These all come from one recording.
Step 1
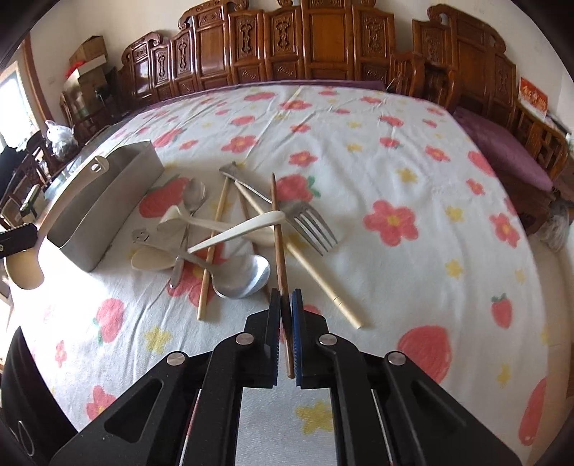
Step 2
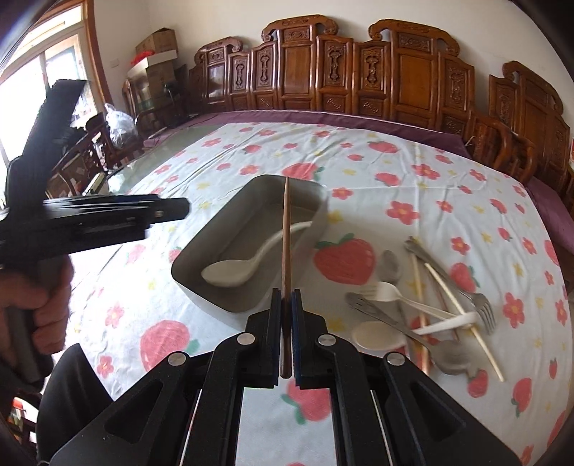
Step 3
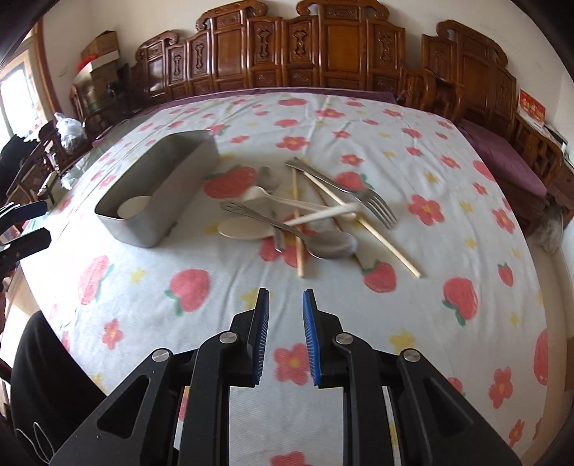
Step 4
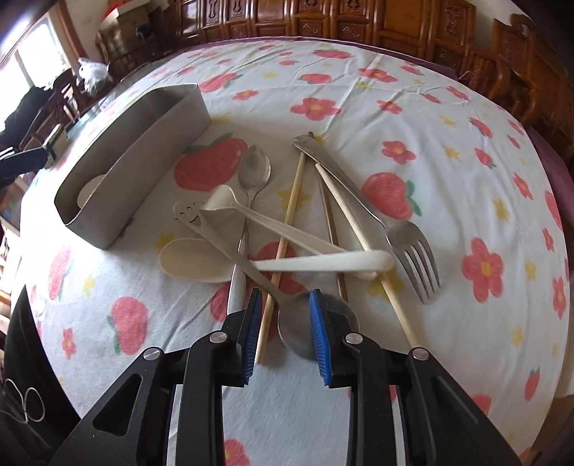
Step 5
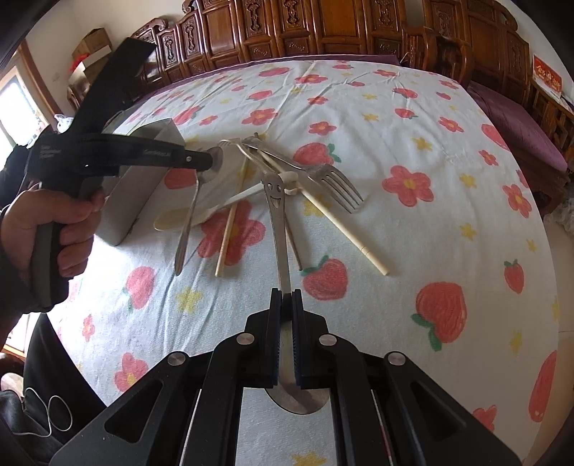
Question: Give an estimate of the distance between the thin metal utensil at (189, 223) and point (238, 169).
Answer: roughly 0.087 m

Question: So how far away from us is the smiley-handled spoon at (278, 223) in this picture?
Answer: roughly 0.136 m

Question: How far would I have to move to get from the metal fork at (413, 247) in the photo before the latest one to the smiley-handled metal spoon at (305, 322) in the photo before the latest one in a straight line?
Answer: roughly 0.084 m

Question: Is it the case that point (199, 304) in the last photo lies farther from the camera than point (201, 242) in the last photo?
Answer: no

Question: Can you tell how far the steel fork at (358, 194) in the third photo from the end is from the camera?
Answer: roughly 0.245 m

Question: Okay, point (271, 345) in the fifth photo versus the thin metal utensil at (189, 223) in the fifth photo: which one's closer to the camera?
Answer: point (271, 345) in the fifth photo

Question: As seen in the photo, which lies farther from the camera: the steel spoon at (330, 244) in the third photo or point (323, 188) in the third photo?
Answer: point (323, 188) in the third photo

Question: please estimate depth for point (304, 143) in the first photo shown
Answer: roughly 0.291 m

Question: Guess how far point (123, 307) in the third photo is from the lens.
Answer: roughly 0.191 m

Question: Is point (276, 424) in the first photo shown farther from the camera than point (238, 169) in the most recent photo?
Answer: no

